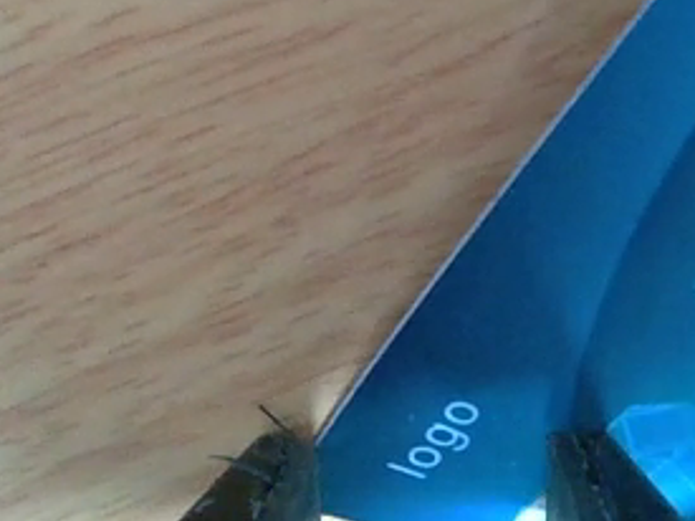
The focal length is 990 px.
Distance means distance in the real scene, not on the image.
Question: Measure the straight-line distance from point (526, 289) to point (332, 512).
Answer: 32 mm

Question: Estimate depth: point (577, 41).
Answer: 76 mm

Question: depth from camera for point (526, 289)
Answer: 88 mm

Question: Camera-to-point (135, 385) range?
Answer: 89 mm

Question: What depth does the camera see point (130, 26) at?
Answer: 69 mm

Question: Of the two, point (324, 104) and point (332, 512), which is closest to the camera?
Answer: point (324, 104)

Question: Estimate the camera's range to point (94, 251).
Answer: 80 mm

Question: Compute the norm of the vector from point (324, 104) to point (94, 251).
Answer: 22 mm

